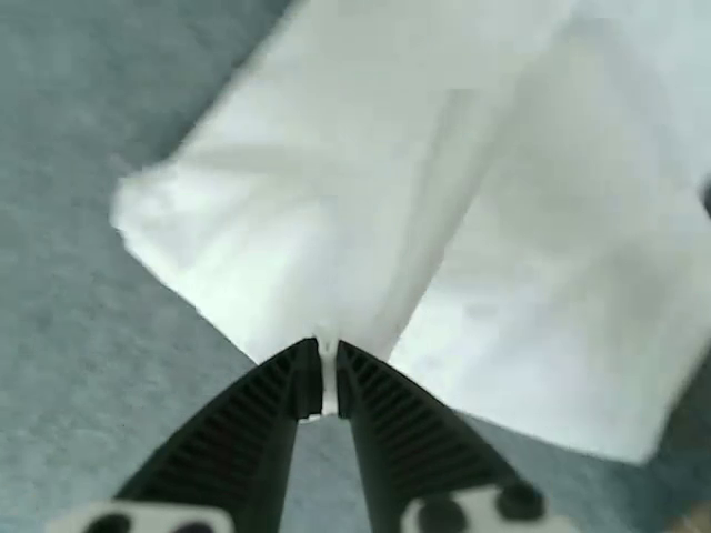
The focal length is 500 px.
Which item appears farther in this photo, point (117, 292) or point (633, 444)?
point (117, 292)

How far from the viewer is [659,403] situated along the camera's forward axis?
0.757 ft

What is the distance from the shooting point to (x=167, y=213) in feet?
0.780

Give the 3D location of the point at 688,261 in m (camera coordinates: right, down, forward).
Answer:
(0.143, -0.002, 0.215)

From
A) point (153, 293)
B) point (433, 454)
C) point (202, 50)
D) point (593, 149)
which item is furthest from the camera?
point (153, 293)

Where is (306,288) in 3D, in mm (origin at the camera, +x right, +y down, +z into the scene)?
(-22, 10, 228)

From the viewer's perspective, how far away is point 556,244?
222mm

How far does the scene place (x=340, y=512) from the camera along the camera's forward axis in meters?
0.272

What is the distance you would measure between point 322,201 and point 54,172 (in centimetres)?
14.7

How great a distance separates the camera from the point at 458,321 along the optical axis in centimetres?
22.0

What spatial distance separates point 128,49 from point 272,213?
0.354 feet

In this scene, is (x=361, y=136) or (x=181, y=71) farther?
(x=181, y=71)

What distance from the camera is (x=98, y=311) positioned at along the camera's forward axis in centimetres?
27.1

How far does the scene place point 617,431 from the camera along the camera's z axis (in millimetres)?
236

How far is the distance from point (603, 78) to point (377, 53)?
0.305ft

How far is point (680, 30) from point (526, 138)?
2.75 inches

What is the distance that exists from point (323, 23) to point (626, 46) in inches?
4.85

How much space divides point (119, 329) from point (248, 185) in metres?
0.115

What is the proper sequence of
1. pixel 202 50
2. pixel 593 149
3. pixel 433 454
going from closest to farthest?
pixel 433 454 → pixel 593 149 → pixel 202 50

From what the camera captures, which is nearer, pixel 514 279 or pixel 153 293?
pixel 514 279

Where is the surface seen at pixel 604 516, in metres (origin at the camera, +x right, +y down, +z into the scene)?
(0.123, 0.122, 0.246)

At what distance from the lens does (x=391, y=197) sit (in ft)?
0.703

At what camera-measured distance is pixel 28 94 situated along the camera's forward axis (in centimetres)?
25.4
